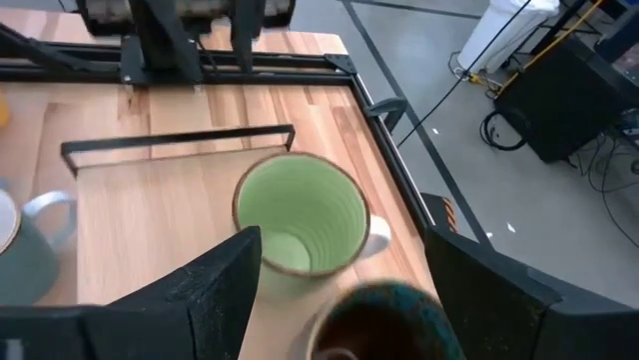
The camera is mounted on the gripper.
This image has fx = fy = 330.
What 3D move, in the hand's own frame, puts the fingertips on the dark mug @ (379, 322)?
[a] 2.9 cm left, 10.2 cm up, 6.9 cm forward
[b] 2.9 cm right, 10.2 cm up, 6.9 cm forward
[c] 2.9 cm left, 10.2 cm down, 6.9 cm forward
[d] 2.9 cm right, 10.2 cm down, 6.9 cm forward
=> [d] 2.9 cm right, 10.2 cm down, 6.9 cm forward
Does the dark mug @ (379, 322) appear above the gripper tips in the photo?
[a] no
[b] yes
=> [a] no
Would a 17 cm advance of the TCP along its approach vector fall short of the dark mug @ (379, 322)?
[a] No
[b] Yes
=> [a] No
